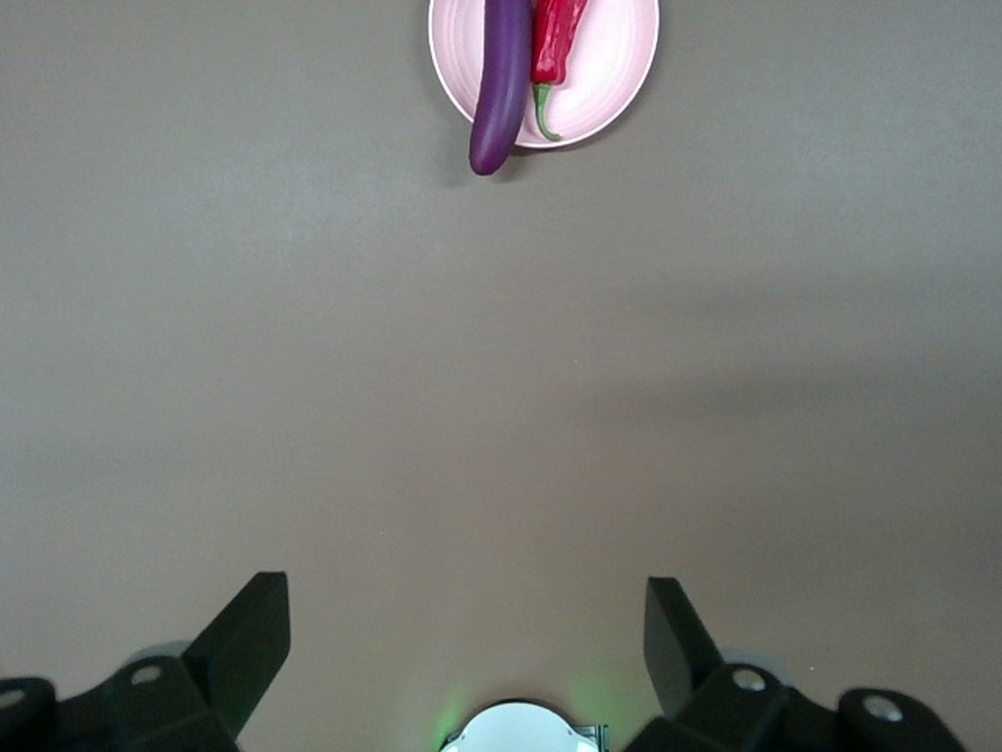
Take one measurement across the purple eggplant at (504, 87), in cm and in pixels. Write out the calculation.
Actual span ≈ 4.1 cm
Opposite edges: (481, 85), (529, 90)
Span in the image = √((529 - 481)² + (90 - 85)²) = 48 px
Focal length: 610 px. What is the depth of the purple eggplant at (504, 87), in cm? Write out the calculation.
Depth = focal length · actual span / span in the image = 610 · 4.1 / 48 = 52.1 cm
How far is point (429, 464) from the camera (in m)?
0.65
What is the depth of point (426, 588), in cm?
68.1
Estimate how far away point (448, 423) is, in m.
0.63
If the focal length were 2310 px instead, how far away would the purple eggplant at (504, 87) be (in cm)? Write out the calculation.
Depth = focal length · actual span / span in the image = 2310 · 4.1 / 48 = 197.3 cm
